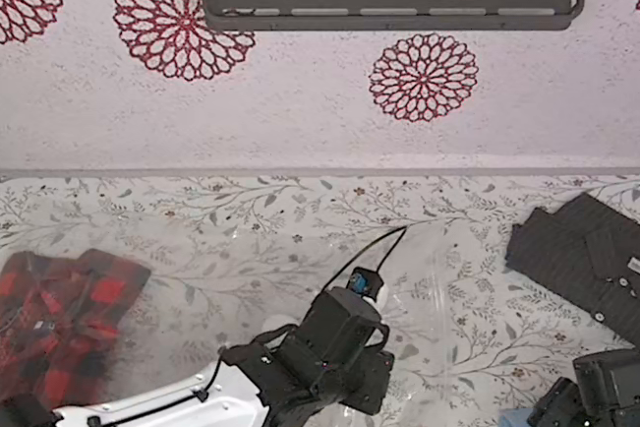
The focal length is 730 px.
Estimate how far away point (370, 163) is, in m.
1.272
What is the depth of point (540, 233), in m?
1.143
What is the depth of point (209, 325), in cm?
104.8
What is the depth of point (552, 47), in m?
1.106
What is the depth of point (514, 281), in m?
1.097
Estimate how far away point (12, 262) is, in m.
1.117
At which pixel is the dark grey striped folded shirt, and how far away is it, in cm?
(608, 264), 109.3 cm
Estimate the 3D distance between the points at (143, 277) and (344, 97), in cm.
42.6
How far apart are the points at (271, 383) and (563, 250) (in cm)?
66.3
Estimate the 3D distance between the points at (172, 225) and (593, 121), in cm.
71.2
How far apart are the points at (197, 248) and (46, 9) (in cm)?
40.6
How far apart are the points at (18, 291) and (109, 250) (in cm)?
15.1
